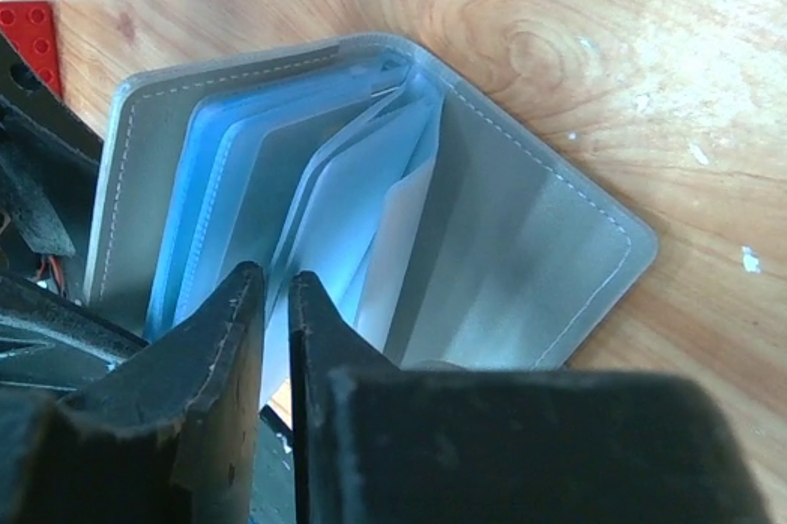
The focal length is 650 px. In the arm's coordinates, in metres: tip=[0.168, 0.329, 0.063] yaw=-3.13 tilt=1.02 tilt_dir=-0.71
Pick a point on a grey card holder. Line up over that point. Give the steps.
Grey card holder: pixel (530, 254)
Spot straight below the gripper: (360, 250)
Offset right in the picture ≈ 0.036 m
Offset up in the picture ≈ 0.004 m
Picture right, in the arm's axes = (cos(yaw), sin(yaw)) = (cos(-3.13), sin(-3.13)) = (-1.000, -0.012)
Picture up, in the arm's axes = (-sin(yaw), cos(yaw)) = (0.012, -1.000)
Move = offset right × picture right + offset up × picture up = 0.036 × (-1.000, -0.012) + 0.004 × (0.012, -1.000) = (-0.036, -0.004) m
New position = tip + move = (0.168, 0.329) + (-0.036, -0.004) = (0.132, 0.325) m
Distance to move = √((-0.036)² + (-0.004)²) = 0.036 m
Already lined up (within 0.02 m)? 0.036 ≥ 0.02, so no
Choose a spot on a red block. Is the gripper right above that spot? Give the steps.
Red block: pixel (23, 18)
Spot straight below the gripper: (360, 250)
Offset right in the picture ≈ -0.262 m
Offset up in the picture ≈ 0.058 m
Picture right, in the arm's axes = (cos(yaw), sin(yaw)) = (cos(-3.13), sin(-3.13)) = (-1.000, -0.012)
Picture up, in the arm's axes = (-sin(yaw), cos(yaw)) = (0.012, -1.000)
Move = offset right × picture right + offset up × picture up = -0.262 × (-1.000, -0.012) + 0.058 × (0.012, -1.000) = (0.263, -0.055) m
New position = tip + move = (0.168, 0.329) + (0.263, -0.055) = (0.431, 0.274) m
Distance to move = √(0.263² + (-0.055)²) = 0.269 m
Lined up (within 0.02 m)? 0.269 ≥ 0.02, so no
